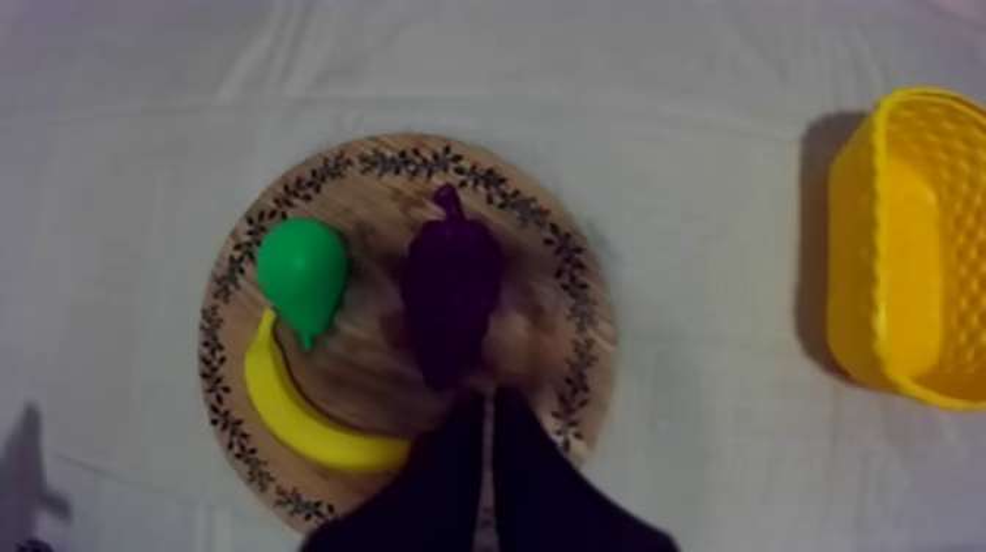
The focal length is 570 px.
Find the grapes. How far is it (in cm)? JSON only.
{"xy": [452, 294], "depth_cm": 34.5}
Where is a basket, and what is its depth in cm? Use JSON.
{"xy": [903, 264], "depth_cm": 38.9}
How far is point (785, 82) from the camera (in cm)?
41.3
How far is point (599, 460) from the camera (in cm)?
37.7
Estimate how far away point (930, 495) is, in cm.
36.4
